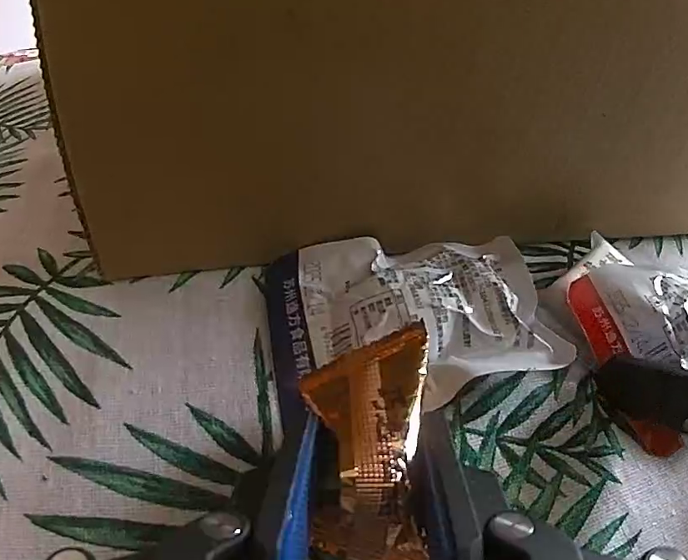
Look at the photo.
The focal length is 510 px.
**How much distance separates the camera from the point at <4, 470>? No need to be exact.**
11 cm

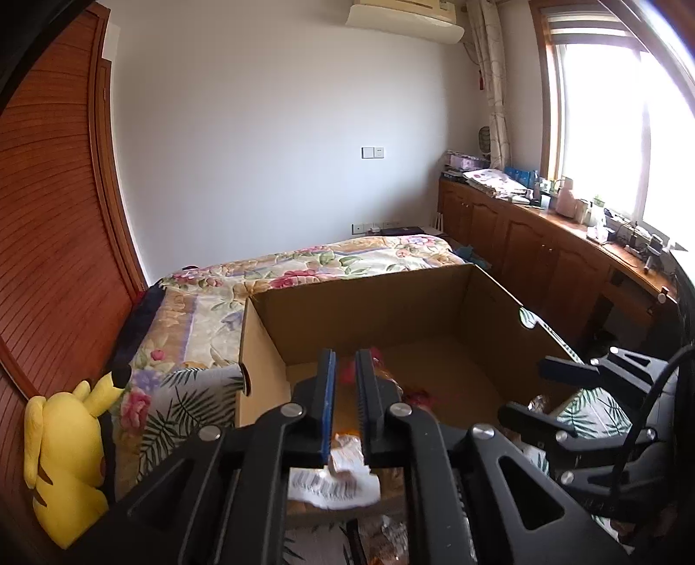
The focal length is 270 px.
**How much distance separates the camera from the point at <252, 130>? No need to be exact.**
147 cm

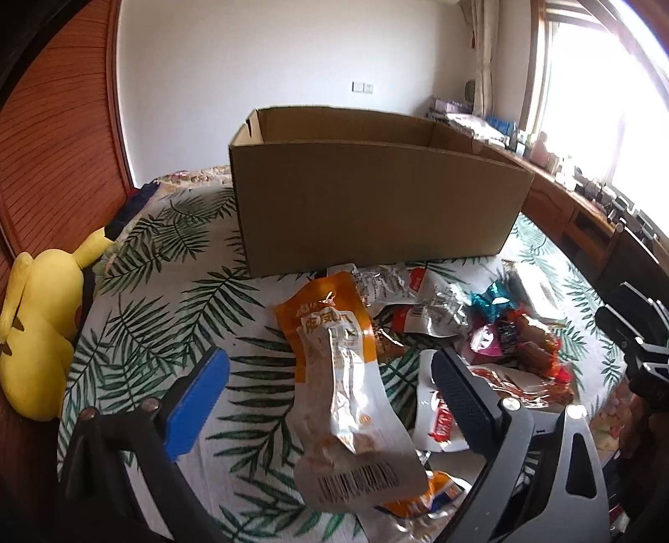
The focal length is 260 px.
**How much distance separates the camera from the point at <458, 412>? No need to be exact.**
8 cm

